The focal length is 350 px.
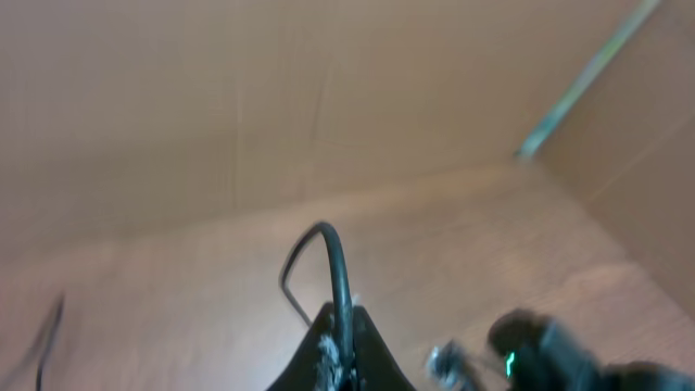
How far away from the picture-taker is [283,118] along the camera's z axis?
603 millimetres

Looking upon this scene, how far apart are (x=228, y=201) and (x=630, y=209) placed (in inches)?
38.19

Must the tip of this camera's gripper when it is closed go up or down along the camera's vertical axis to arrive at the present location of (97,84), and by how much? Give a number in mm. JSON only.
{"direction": "up", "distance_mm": 174}

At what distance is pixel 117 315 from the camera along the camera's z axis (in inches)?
22.25

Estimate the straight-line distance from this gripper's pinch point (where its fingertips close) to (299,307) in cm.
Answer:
57.5

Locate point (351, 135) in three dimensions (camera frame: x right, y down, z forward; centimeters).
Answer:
(0.5, -12.1, 70.5)

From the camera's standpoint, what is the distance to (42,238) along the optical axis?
0.583m

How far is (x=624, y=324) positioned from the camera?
30.17 inches

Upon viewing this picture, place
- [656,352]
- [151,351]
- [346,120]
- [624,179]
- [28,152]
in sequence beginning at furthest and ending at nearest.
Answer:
1. [624,179]
2. [656,352]
3. [346,120]
4. [151,351]
5. [28,152]

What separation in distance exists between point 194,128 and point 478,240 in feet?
2.133

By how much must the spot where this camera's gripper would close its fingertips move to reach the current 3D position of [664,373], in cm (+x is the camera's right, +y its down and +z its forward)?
(27.6, 12.0, 21.0)

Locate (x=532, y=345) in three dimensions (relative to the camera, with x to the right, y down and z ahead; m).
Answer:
(0.174, 0.142, 0.331)

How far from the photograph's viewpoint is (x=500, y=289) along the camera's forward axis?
0.755m

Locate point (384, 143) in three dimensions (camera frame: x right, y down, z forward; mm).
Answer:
(79, -114, 771)

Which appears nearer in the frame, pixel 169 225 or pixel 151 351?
pixel 151 351

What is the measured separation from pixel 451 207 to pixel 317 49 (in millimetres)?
529

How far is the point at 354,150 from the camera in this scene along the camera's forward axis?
0.745m

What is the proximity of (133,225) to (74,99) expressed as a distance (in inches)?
10.84

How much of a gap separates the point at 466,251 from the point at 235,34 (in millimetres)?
638

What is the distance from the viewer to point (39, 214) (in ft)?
1.792

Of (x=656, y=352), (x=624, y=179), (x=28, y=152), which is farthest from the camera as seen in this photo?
(x=624, y=179)

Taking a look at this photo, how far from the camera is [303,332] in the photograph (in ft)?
2.005

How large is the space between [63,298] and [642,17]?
127.5 centimetres

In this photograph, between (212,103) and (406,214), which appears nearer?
(212,103)

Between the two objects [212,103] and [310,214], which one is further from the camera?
[310,214]

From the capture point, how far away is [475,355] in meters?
0.649

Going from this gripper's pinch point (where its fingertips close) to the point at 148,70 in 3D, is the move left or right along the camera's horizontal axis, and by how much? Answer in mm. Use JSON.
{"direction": "left", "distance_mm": 257}
